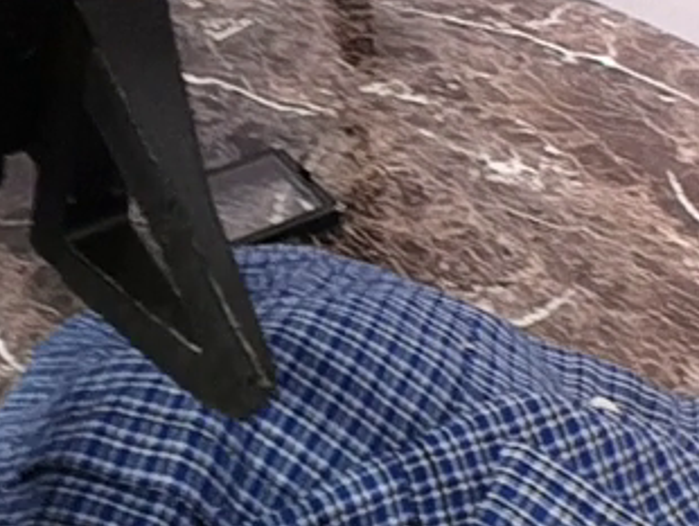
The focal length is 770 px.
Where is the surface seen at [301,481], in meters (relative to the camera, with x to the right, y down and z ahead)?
(-0.012, 0.056, 0.193)

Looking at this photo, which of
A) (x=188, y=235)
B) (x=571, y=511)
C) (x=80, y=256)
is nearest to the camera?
(x=188, y=235)

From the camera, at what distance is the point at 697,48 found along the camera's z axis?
53.5 centimetres

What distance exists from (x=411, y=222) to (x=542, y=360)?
0.145 m

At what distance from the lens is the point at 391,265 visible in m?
0.364

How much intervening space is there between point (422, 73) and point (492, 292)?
20.9 centimetres

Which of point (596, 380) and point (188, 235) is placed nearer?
point (188, 235)

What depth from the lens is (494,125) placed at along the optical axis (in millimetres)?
453

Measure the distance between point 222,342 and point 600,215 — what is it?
1.003 feet

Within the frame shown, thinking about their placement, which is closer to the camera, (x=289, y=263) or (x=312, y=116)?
(x=289, y=263)

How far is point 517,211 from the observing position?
1.285 feet

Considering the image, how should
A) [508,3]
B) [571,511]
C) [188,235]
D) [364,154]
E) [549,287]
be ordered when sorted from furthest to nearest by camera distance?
[508,3] > [364,154] > [549,287] > [571,511] > [188,235]

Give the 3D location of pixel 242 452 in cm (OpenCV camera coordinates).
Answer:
(-2.7, 4.9, 19.4)

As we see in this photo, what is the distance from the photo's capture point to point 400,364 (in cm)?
22.3

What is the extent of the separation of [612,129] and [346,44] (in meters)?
0.199

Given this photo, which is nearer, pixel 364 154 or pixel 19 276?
pixel 19 276

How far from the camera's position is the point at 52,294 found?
359 mm

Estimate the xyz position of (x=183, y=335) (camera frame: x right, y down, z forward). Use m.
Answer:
(-0.029, 0.012, 0.132)

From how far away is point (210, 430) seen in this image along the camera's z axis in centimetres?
19.4

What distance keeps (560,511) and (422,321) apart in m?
0.082

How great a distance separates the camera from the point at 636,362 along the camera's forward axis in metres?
0.315

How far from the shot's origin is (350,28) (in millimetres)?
564

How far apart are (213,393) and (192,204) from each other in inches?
1.30
